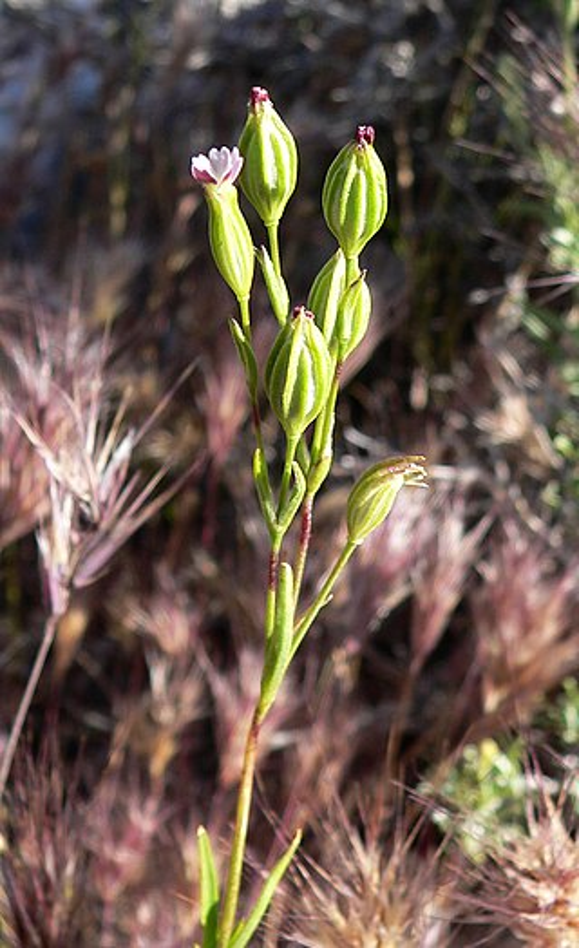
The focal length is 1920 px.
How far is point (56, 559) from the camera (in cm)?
20.2
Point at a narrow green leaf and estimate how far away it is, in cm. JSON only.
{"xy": [279, 639], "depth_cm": 16.6}
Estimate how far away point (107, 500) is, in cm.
20.8
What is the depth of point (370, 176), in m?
0.17
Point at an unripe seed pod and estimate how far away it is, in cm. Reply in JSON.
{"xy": [266, 158], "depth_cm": 16.7}
